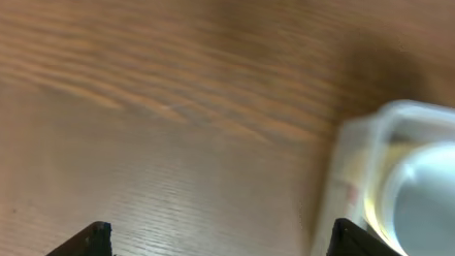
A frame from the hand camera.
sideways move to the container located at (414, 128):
right by 184 mm
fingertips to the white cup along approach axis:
109 mm
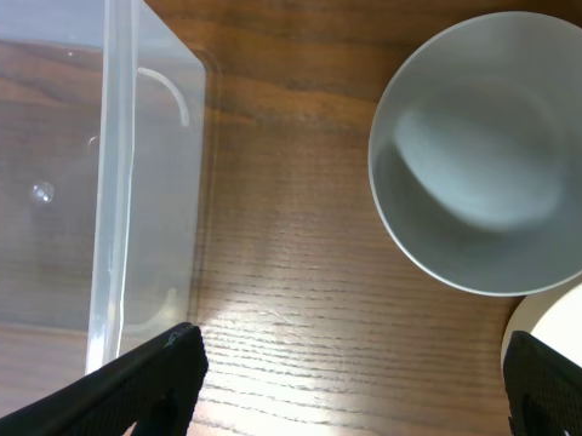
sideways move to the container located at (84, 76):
left by 144 mm
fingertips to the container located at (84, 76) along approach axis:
150 mm
